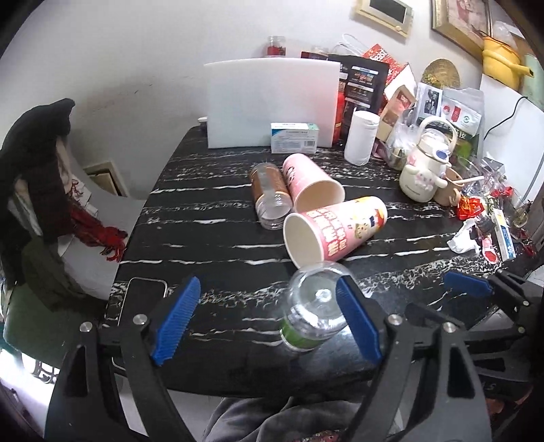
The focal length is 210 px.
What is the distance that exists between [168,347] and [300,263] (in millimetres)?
244

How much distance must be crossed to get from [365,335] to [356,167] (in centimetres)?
49.4

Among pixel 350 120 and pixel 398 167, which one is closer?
pixel 398 167

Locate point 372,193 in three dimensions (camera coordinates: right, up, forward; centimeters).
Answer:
(23.2, 5.4, 42.4)

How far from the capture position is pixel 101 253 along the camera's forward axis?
0.62m

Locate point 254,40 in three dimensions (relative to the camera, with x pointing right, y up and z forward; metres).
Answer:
(-0.044, 0.580, 0.501)

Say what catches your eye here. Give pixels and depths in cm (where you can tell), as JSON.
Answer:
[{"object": "clear brown-labelled cup", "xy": [269, 196]}, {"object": "clear green-labelled cup", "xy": [312, 311]}, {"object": "white board", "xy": [272, 102], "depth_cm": 48.3}, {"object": "phone", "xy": [136, 299], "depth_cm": 24.8}, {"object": "black marble table", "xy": [210, 251], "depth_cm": 32.3}]

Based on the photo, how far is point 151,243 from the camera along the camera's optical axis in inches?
13.01

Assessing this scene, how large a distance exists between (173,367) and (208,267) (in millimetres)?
160

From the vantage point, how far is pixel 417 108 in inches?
18.38

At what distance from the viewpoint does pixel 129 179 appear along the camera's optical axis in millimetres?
846

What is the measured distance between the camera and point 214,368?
0.20 meters

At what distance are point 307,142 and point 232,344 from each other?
0.48m

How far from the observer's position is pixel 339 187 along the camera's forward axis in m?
0.32

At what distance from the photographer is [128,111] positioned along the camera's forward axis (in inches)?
24.43

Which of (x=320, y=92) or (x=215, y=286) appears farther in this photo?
(x=320, y=92)

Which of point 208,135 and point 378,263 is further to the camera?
point 208,135

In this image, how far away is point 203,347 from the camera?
0.716 feet
